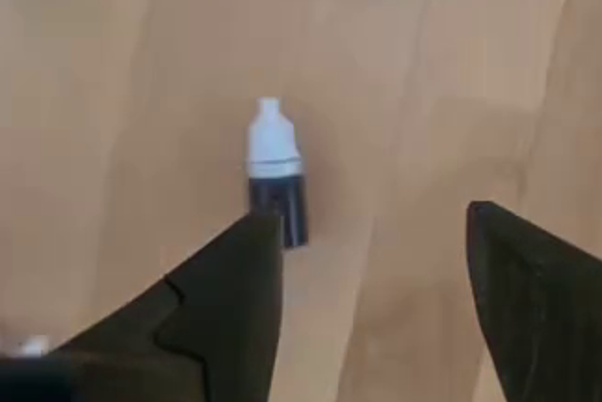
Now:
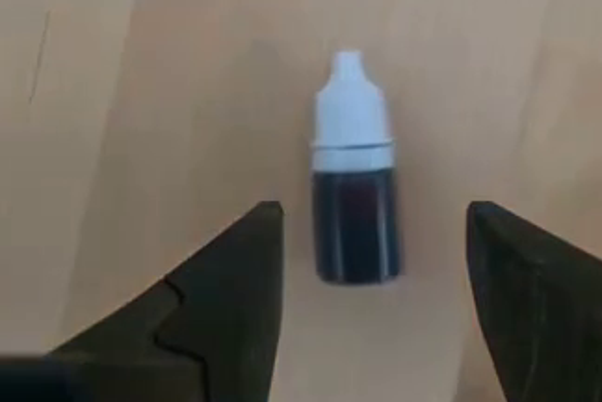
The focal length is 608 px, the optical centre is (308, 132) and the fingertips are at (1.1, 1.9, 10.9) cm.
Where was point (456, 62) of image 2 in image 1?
[345, 100]
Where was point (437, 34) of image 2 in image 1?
[332, 82]
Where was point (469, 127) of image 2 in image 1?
[355, 144]
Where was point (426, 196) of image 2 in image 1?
[323, 190]
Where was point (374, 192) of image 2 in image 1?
[287, 190]
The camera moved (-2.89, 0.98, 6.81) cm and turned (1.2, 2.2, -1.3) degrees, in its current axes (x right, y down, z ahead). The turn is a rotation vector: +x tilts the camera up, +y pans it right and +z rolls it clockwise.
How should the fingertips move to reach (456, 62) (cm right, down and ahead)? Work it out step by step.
In image 1: (345, 100)
Lens distortion: small
Without the rotation = (345, 100) rotated by (-1.2, -2.2, 1.3) degrees = (322, 113)
Parallax in x = 322 - 456 = -134 px
Pixels from centre = 322 - 308 = 14 px
Depth = (focal length × move right - pixels from centre × move ahead) / parallax = (608 × (-2.89) - 14 × 6.81) / (-134) = (-1757.12 - 95.34) / (-134) = -1852.46 / (-134) = 13.8 cm
Right of the camera = (x - centre x) × depth / focal length = (456 - 308) × 13.8 / 608 = 3.4 cm
Down from the camera = (y - centre y) × depth / focal length = (62 - 132) × 13.8 / 608 = -1.6 cm
Offset = (right, down, depth) - fingertips = (3.4, -1.6, 13.8) - (1.1, 1.9, 10.9) = (2.3, -3.5, 2.9) cm
Between the fingers? no
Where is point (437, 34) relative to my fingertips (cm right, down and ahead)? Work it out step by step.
In image 1: (332, 82)
Lens distortion: small
Without the rotation = (332, 82) rotated by (-1.2, -2.2, 1.3) degrees = (310, 95)
Parallax in x = 310 - 437 = -127 px
Pixels from centre = 310 - 308 = 2 px
Depth = (focal length × move right - pixels from centre × move ahead) / parallax = (608 × (-2.89) - 2 × 6.81) / (-127) = (-1757.12 - 13.62) / (-127) = -1770.74 / (-127) = 13.9 cm
Right of the camera = (x - centre x) × depth / focal length = (437 - 308) × 13.9 / 608 = 2.9 cm
Down from the camera = (y - centre y) × depth / focal length = (34 - 132) × 13.9 / 608 = -2.2 cm
Offset = (right, down, depth) - fingertips = (2.9, -2.2, 13.9) - (1.1, 1.9, 10.9) = (1.8, -4.1, 3.0) cm
Between the fingers? no
